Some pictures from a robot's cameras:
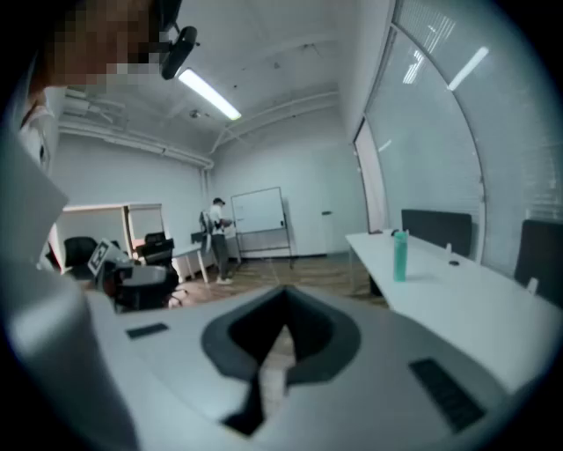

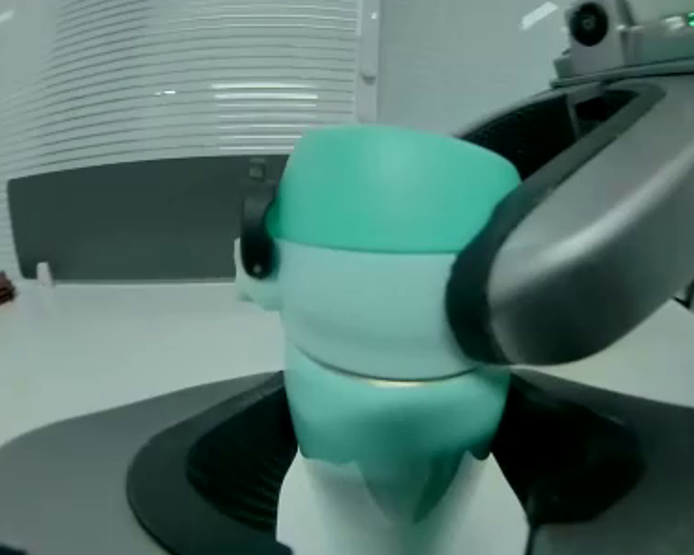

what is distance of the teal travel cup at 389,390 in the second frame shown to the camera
0.05 m.
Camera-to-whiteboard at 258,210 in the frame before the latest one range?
2.74 m.
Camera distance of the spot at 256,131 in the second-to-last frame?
3.19 m.
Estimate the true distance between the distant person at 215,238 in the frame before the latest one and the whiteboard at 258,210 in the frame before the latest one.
1.01 m.
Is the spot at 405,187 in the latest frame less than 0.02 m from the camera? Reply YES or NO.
NO.
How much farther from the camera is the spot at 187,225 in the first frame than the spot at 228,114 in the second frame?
2.41 m.
